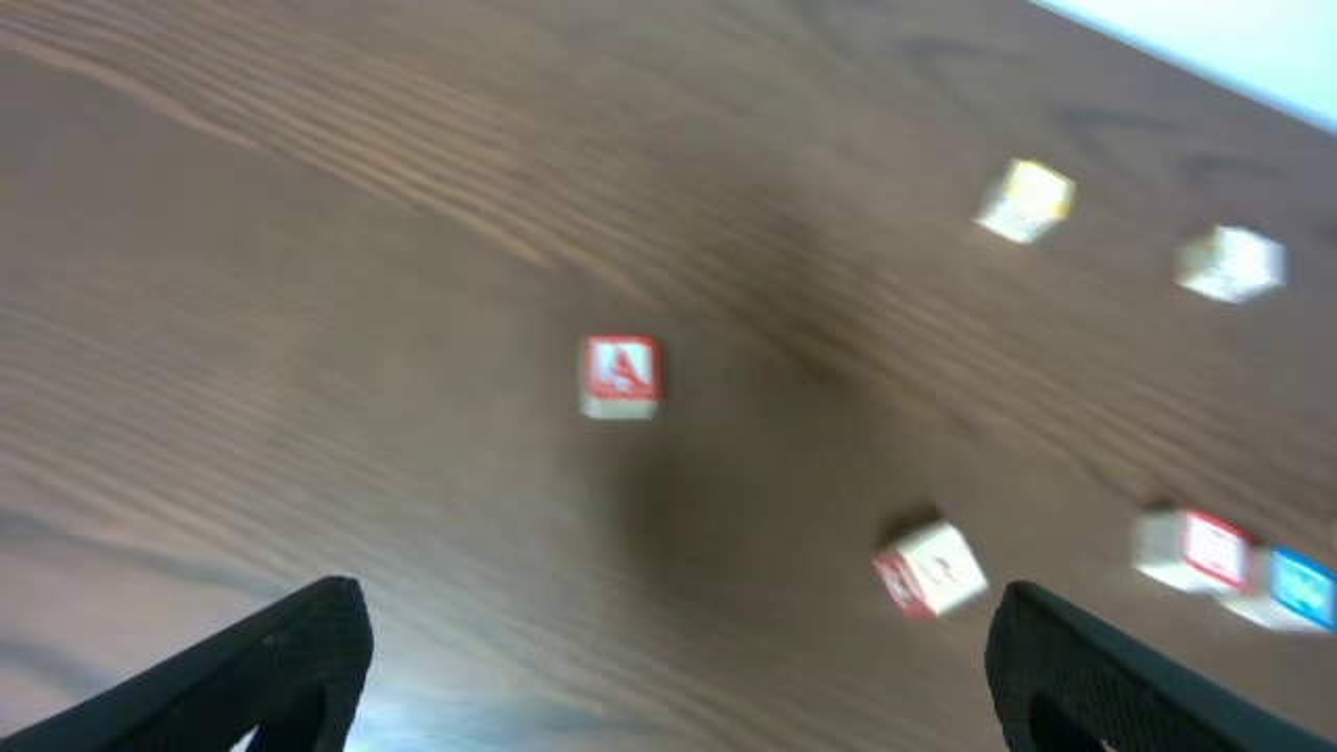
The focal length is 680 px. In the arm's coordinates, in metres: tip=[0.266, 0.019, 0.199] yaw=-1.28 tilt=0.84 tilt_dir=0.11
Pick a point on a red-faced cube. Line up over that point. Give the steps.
Red-faced cube: pixel (619, 358)
Going straight down, the gripper lands at: (571, 629)
Error right in the picture ≈ 0.012 m
Error up in the picture ≈ 0.113 m
Picture right, in the arm's axes = (cos(yaw), sin(yaw)) = (cos(-1.28), sin(-1.28)) = (0.287, -0.958)
Picture up, in the arm's axes = (-sin(yaw), cos(yaw)) = (0.958, 0.287)
Move = error right × picture right + error up × picture up = 0.012 × (0.287, -0.958) + 0.113 × (0.958, 0.287) = (0.112, 0.021) m
New position = tip + move = (0.266, 0.019) + (0.112, 0.021) = (0.378, 0.040) m
Distance to move = √(0.112² + 0.021²) = 0.114 m
Lined up before moving (within 0.02 m)? 0.114 ≥ 0.02, so no
